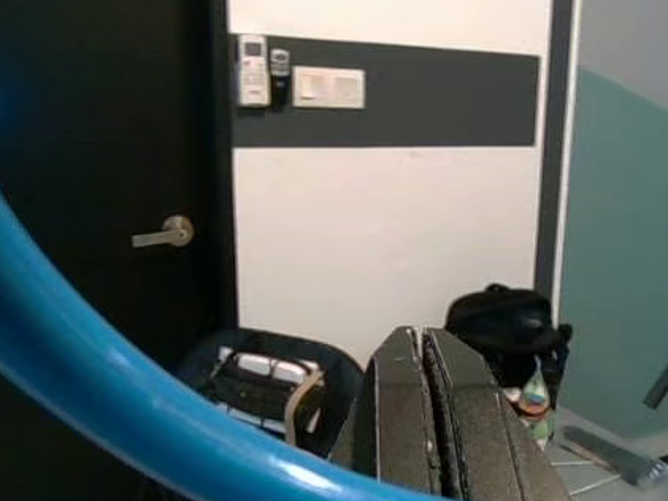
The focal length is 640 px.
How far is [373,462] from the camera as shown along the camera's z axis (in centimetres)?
7.2

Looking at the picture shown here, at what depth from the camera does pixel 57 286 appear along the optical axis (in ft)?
0.23

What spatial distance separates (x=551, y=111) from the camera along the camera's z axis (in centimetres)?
154.0

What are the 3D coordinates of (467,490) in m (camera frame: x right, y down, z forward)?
(0.014, 0.026, 0.068)

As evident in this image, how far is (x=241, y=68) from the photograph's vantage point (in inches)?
49.39

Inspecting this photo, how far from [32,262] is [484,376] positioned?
2.35 inches

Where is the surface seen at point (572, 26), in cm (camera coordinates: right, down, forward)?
(58.0, -54.7, 154.0)

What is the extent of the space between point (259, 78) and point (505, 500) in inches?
49.81

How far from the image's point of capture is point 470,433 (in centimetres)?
7.7

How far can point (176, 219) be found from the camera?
1.31 meters

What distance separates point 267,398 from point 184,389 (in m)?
0.96

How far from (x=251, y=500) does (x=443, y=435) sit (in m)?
0.03

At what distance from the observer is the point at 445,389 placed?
86mm

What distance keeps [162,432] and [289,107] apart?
128.0cm

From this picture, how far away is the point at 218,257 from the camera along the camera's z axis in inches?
50.67

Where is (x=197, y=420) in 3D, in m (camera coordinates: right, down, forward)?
(-0.012, 0.015, 0.056)

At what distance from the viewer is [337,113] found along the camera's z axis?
1335 mm
